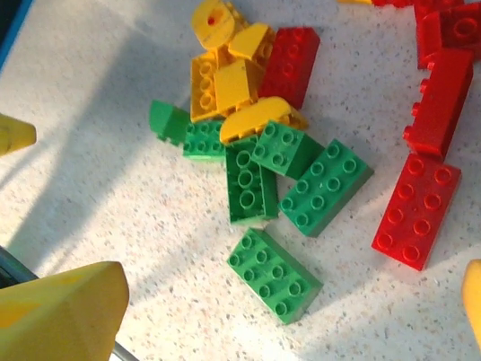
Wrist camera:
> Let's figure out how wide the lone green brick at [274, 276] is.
3.5 centimetres
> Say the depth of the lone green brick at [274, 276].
23.3 centimetres
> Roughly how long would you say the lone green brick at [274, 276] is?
6.5 centimetres
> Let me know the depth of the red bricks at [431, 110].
20.7 centimetres
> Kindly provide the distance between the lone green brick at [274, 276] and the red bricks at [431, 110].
14.5 centimetres
